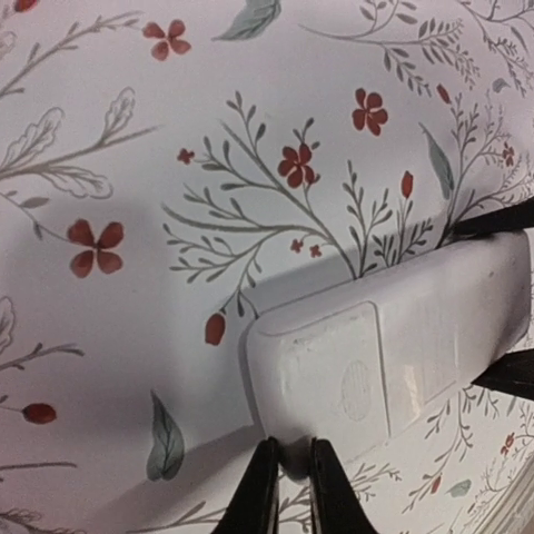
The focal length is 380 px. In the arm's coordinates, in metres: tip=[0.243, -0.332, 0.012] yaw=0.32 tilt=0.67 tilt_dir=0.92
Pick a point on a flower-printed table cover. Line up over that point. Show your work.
Flower-printed table cover: at (169, 169)
Going straight down, the gripper lands at: (294, 457)
Offset right in the image ≈ -0.027 m
Offset up in the image ≈ 0.074 m
Image right, in the arm's axes = (cos(yaw), sin(yaw)) = (cos(0.32), sin(0.32)) = (0.949, 0.315)
Image up, in the arm's axes = (-sin(yaw), cos(yaw)) = (-0.315, 0.949)
Move = offset right × image right + offset up × image up = -0.027 × (0.949, 0.315) + 0.074 × (-0.315, 0.949) = (-0.049, 0.062) m
New position = tip + move = (0.243, -0.332) + (-0.049, 0.062) = (0.194, -0.270) m
Distance to move = √((-0.049)² + 0.062²) = 0.079 m
Lined up already (within 0.02 m)? 0.079 ≥ 0.02, so no
